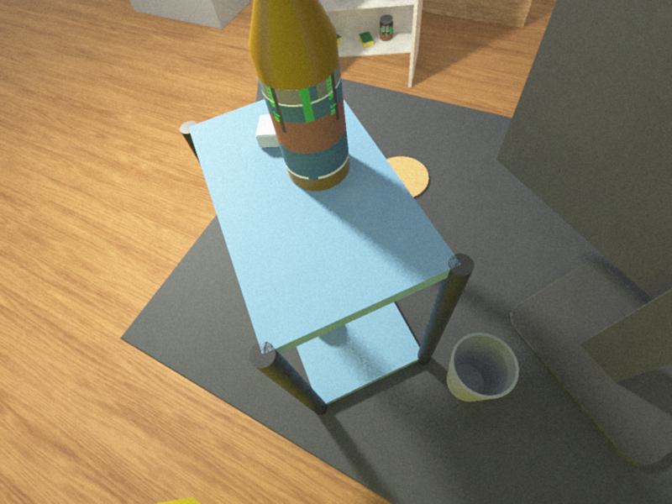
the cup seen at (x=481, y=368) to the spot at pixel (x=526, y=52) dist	75.7 inches.
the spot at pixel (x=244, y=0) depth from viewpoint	90.7 inches.
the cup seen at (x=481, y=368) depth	18.5 inches.
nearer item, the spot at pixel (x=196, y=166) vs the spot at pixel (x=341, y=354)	The spot at pixel (x=341, y=354).
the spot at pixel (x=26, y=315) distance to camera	54.0 inches.
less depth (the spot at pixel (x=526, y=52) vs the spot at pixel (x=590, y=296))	The spot at pixel (x=590, y=296).
